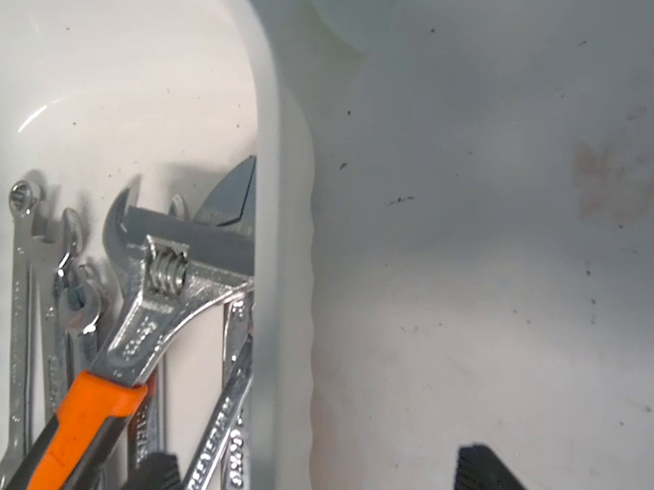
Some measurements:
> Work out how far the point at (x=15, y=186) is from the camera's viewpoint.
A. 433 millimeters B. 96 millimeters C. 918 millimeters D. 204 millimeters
D.
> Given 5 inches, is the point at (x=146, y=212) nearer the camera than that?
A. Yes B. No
B.
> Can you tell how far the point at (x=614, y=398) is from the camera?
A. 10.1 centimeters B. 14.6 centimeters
B.
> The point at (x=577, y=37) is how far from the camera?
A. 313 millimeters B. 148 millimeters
B.
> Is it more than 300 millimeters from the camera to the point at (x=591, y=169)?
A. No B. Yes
A.
